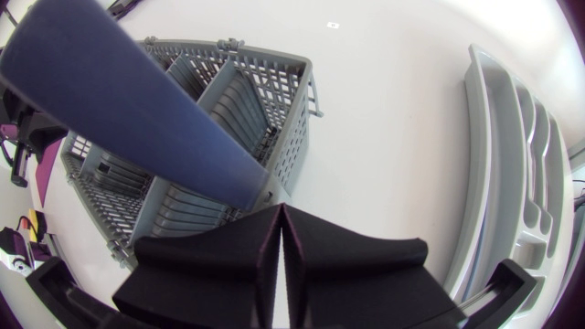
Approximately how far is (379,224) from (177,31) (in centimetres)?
48.4

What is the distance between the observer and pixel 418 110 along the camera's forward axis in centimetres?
21.1

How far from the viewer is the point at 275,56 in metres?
0.12

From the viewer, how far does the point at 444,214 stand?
16.7 cm

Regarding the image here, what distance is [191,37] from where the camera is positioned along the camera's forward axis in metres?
0.32

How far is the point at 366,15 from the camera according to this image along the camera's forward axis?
0.28 metres

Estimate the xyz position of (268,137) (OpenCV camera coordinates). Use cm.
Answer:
(-1.5, -1.6, 20.2)

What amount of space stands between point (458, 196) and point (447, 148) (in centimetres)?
5.9

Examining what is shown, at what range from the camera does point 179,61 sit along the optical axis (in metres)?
0.15

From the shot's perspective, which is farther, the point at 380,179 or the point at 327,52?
the point at 327,52

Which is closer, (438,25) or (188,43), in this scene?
(188,43)

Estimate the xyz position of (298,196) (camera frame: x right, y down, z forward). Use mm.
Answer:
(14, 42, 198)

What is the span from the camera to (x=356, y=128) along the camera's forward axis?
0.21 meters

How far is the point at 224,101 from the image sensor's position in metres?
0.14

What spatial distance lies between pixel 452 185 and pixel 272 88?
0.711 feet

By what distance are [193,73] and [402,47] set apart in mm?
289

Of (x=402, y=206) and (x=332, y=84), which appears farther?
(x=332, y=84)

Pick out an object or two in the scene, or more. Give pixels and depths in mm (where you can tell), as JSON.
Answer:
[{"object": "white bench", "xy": [393, 119], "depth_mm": 212}, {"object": "blue handle", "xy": [120, 91]}, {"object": "grey basket", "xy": [232, 100], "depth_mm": 147}, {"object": "grey organizer", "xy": [512, 164]}]
